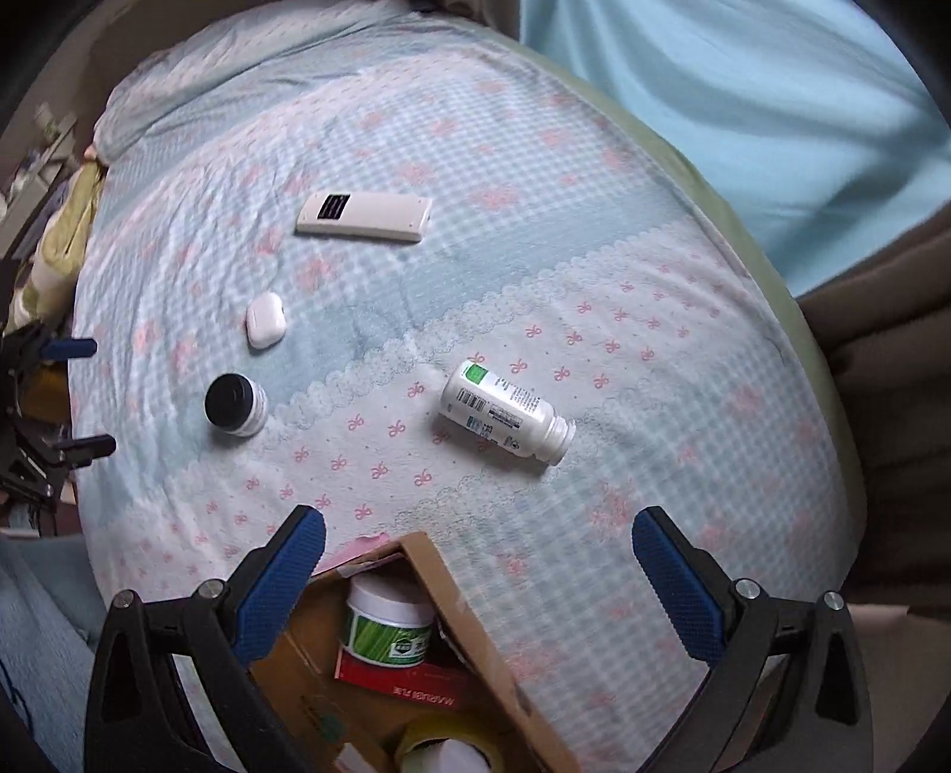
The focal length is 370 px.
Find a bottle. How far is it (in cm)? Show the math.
Pixel: (506, 411)
Edge pixels: (446, 382), (567, 448)
Apparent size = √((567 − 446)² + (448 − 382)²) = 138 px
Real size ≈ 10.7 cm
Depth = focal length × real size ÷ apparent size = 370 × 10.7 ÷ 138 = 28.7 cm
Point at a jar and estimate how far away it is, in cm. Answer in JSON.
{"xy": [235, 405], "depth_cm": 26.9}
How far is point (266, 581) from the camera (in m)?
0.07
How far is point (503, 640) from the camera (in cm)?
27.0
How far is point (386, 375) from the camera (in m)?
0.33
